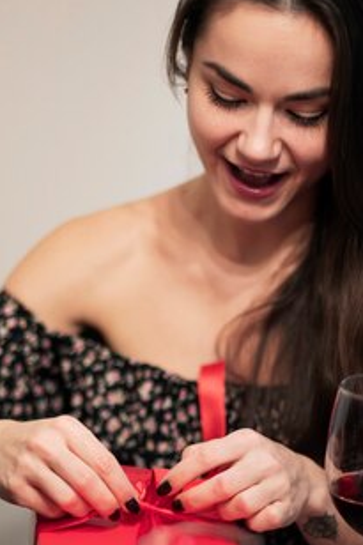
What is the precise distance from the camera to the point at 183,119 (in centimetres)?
249

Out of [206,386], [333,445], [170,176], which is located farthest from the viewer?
[170,176]

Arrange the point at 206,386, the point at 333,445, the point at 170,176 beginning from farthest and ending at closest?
the point at 170,176
the point at 206,386
the point at 333,445

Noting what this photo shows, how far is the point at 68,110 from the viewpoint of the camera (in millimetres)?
2526

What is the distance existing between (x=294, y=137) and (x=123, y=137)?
864 mm

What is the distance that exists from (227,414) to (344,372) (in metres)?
0.17

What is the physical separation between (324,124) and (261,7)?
16 centimetres

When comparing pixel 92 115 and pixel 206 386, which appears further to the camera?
pixel 92 115

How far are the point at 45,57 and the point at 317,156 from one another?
94 centimetres

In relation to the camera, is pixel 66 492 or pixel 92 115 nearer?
pixel 66 492

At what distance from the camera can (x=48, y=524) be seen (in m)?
1.36

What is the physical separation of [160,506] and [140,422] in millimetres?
455

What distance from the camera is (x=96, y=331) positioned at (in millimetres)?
1934

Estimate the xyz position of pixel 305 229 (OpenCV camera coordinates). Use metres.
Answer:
(0.16, -0.06, 1.89)

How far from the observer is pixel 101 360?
1868 millimetres

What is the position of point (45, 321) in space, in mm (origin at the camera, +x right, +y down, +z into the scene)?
(-184, 66, 1904)

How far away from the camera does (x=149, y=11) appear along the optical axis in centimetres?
246

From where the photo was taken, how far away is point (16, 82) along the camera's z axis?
2537 millimetres

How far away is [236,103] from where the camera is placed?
1.70 metres

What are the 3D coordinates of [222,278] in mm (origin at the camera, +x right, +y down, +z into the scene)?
(55, 8, 1907)

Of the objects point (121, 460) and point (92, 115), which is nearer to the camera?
point (121, 460)

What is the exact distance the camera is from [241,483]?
4.50ft

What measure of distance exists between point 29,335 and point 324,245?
16.1 inches
